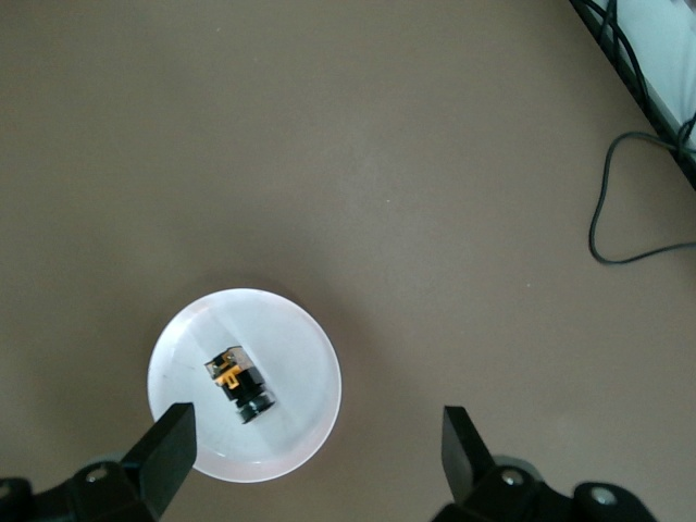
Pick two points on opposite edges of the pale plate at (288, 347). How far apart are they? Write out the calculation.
Real size: about 18.4 cm
Opposite edges: (185, 307), (307, 459)
Size in pixels = sqrt((307 - 185)^2 + (459 - 307)^2) = 195 px
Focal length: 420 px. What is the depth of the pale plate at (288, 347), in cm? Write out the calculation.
Distance from the camera = focal length * real size / size in pixels = 420 * 18.4 / 195 = 39.6 cm
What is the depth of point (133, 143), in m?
0.412
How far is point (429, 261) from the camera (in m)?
0.407
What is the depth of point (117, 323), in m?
0.413
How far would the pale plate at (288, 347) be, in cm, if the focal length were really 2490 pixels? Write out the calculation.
Distance from the camera = focal length * real size / size in pixels = 2490 * 18.4 / 195 = 235.0 cm
